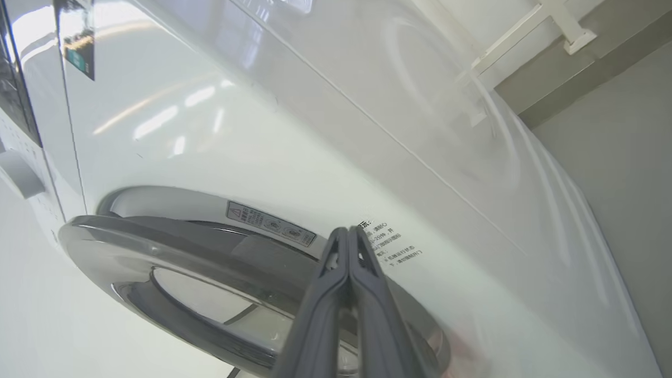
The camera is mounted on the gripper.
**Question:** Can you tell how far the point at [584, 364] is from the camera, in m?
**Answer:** It's about 0.212 m away.

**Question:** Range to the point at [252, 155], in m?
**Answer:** Roughly 0.154 m from the viewpoint.

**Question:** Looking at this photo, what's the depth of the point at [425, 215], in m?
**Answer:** Its depth is about 0.167 m.

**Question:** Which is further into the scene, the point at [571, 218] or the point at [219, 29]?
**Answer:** The farther one is the point at [571, 218].

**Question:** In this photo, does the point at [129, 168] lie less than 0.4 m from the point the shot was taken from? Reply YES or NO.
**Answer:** YES

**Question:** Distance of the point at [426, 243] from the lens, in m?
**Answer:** About 0.164 m from the camera.

